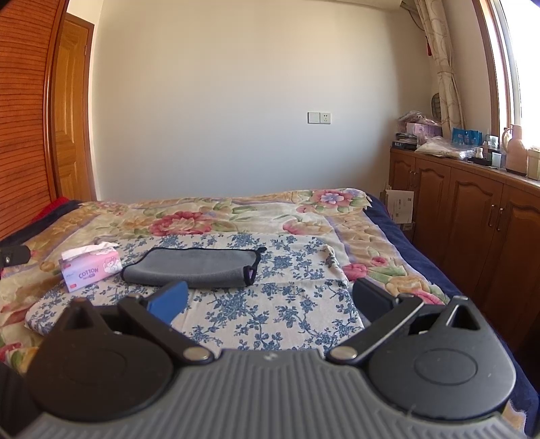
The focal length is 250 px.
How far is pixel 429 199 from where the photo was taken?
1267 mm

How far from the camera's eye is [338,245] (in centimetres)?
68.0

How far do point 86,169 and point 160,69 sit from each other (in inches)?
40.39

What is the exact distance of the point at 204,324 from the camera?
1.214 feet

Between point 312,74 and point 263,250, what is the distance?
59.90 inches

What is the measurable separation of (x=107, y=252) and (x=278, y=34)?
5.929ft

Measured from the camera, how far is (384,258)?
60.6 cm

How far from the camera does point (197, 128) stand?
67.43 inches

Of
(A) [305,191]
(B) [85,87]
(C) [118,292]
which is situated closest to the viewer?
(C) [118,292]

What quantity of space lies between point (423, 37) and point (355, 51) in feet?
2.339

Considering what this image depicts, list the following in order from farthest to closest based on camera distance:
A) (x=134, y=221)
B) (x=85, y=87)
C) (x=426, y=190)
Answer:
(x=85, y=87) > (x=426, y=190) > (x=134, y=221)

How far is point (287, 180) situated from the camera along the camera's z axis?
1.845 metres

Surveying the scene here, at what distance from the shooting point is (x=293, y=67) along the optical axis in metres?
1.566

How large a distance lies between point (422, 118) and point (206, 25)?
1722 millimetres

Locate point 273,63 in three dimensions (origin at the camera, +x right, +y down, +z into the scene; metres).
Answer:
(0.012, -1.145, 1.554)

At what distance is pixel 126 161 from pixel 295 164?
4.505ft

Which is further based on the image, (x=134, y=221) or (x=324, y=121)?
(x=324, y=121)

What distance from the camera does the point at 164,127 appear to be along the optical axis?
1699 millimetres

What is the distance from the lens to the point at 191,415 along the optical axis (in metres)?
0.035

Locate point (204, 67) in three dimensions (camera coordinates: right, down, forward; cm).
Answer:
(-49.6, -114.1, 155.4)

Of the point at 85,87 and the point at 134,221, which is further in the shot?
the point at 85,87

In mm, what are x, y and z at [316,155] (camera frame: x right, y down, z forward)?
(333, -488, 1782)

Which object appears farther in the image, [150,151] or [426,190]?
[150,151]
